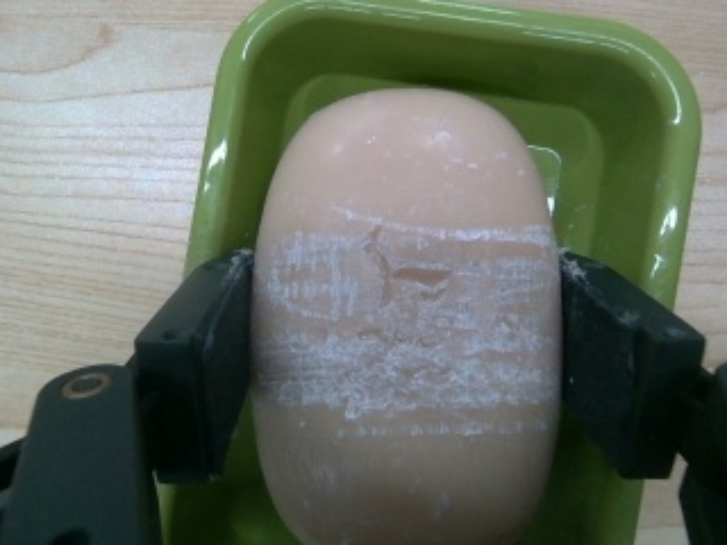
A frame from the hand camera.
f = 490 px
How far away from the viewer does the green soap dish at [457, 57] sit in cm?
8.7
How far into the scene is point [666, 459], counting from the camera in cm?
7.3
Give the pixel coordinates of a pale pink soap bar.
[405, 307]
